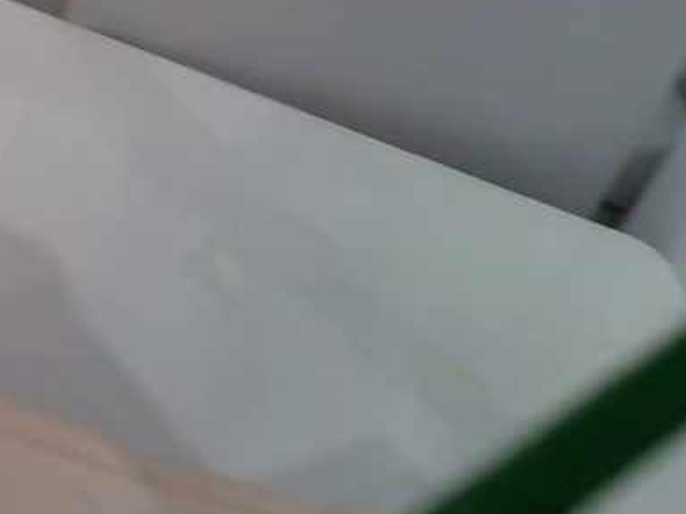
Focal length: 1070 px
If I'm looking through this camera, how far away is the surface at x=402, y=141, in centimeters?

70.8 centimeters

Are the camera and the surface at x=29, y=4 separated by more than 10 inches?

yes

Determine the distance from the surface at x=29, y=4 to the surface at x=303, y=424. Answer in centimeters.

34.8 centimeters

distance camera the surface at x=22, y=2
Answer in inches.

25.2 inches

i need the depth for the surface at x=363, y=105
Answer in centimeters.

69.2 centimeters

